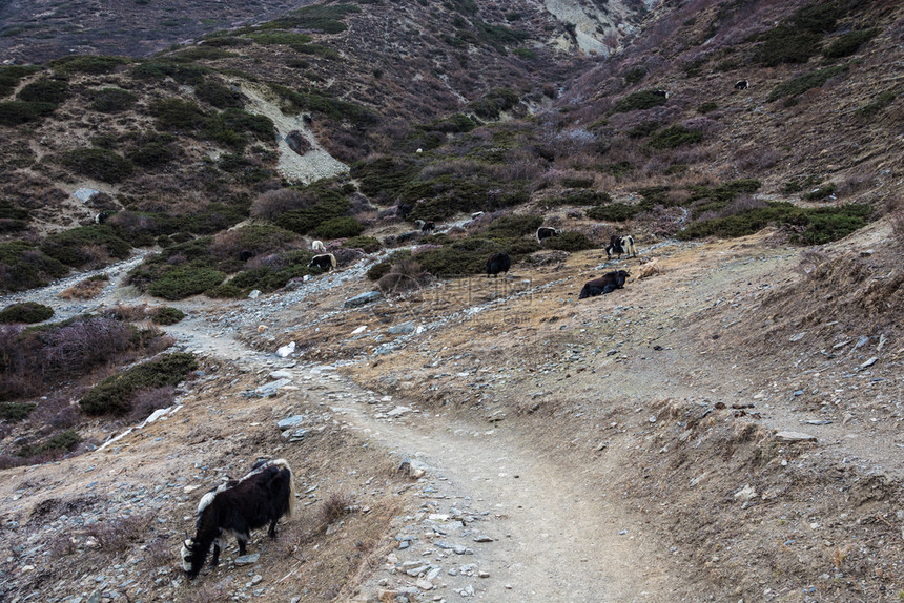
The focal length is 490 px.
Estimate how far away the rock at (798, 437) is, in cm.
454.3
